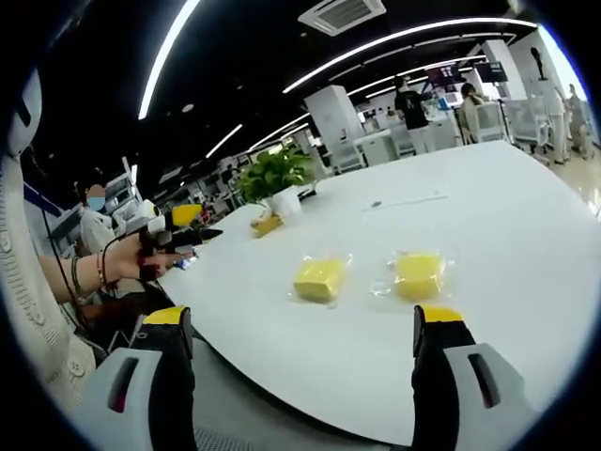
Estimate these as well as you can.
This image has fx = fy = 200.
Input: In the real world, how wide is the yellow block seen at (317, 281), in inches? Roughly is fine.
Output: 4 inches
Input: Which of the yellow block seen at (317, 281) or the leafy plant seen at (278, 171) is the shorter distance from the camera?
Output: The yellow block
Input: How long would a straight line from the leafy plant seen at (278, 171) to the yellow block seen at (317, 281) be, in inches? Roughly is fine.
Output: 24 inches
